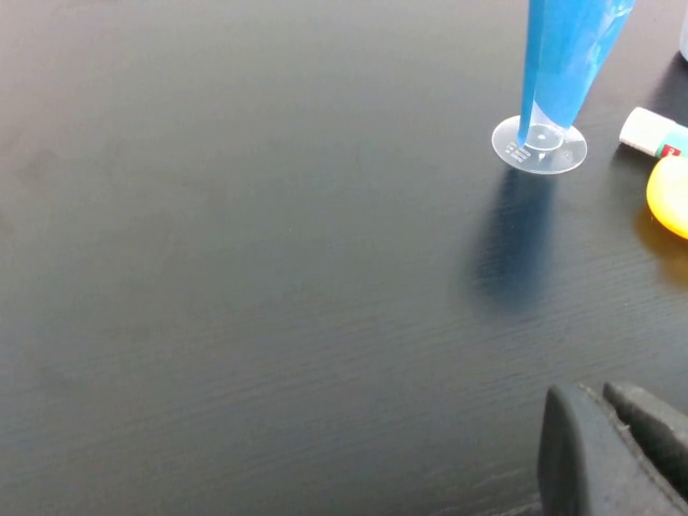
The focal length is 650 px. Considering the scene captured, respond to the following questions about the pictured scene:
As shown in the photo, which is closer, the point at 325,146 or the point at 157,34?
the point at 325,146

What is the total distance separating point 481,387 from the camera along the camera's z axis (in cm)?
26.1

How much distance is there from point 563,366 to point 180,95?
0.906 feet

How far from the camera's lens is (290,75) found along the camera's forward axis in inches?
16.63

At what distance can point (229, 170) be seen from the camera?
35.5 cm

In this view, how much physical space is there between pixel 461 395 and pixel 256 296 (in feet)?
0.327

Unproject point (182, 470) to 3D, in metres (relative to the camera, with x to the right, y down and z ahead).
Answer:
(-0.059, 0.074, 0.236)

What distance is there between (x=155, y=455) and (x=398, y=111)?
0.246m

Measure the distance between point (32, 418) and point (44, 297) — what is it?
0.062 meters

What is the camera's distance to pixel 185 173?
0.352 meters

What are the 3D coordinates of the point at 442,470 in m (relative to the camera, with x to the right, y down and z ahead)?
(0.035, 0.074, 0.237)

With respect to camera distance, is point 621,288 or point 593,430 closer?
point 593,430

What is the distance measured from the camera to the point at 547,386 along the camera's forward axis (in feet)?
0.858

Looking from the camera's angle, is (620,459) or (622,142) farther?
(622,142)

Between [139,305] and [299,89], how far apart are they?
7.36 inches

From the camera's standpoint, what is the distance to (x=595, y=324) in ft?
0.930

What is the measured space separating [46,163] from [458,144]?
0.227 metres

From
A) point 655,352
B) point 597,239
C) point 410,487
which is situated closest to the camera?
point 410,487

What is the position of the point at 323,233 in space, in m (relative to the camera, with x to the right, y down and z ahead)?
(-0.011, -0.015, 0.321)

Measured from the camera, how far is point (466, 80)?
16.51 inches

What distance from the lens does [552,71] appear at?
1.040 feet

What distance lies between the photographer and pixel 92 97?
1.318ft

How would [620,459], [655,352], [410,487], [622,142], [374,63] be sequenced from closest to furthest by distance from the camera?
[620,459], [410,487], [655,352], [622,142], [374,63]
